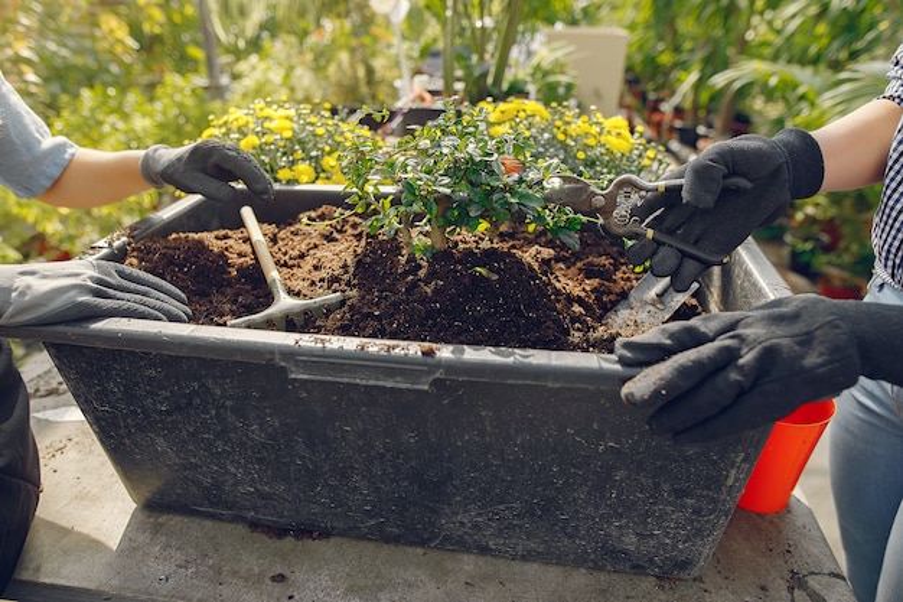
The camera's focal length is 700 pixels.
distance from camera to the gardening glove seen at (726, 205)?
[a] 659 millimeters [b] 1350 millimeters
[a] 659 millimeters
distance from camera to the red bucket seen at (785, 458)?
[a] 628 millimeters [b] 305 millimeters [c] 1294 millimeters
[a] 628 millimeters
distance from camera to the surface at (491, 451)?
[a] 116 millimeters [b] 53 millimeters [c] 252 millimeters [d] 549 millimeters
[d] 549 millimeters
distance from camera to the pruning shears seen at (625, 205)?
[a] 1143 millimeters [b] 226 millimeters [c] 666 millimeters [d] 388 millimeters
[c] 666 millimeters
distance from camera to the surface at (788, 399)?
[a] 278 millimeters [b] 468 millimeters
[b] 468 millimeters
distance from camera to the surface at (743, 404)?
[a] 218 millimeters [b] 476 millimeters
[b] 476 millimeters
